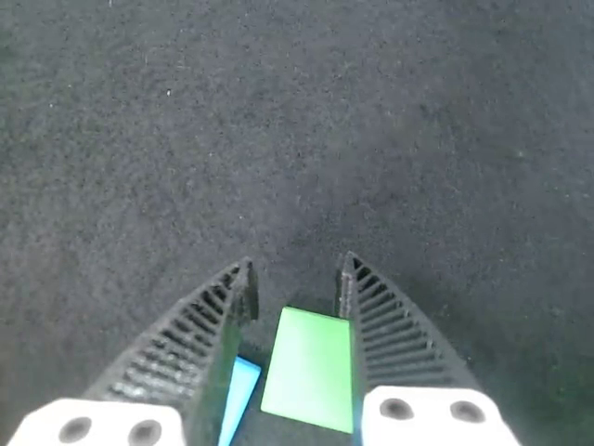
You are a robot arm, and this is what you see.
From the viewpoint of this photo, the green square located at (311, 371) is one hundred forty-four millimetres away.
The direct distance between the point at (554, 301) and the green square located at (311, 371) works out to eighty-eight millimetres.
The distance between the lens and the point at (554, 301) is one hundred forty-eight millimetres.
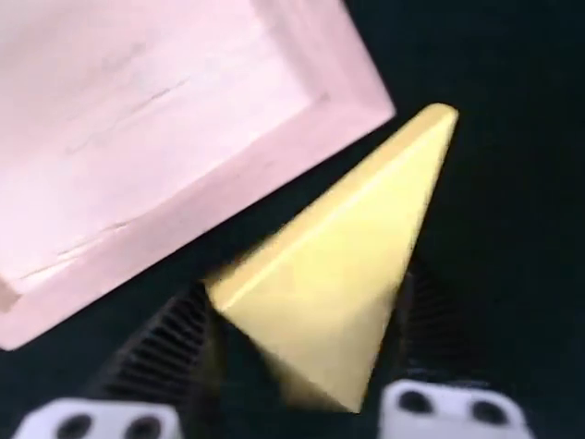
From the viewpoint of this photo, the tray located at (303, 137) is one hundred millimetres away.
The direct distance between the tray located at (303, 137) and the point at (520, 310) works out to eighty-five millimetres.
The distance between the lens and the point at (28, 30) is eighty-eight millimetres.
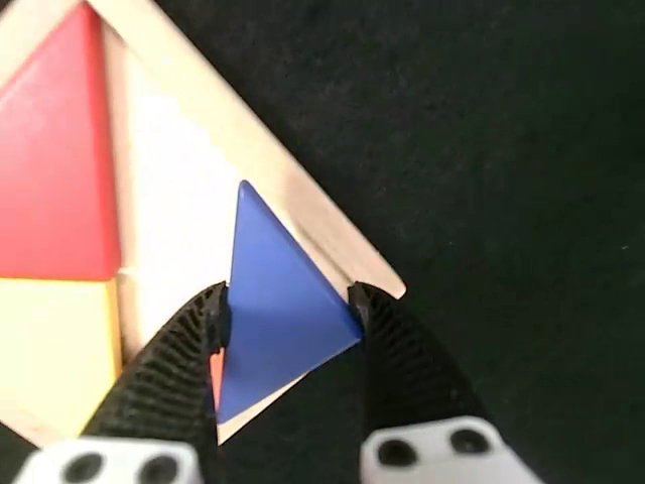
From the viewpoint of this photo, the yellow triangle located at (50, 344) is one hundred forty millimetres away.
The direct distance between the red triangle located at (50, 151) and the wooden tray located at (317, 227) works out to seventy-six millimetres.
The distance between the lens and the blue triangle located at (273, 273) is one hundred twenty-three millimetres.
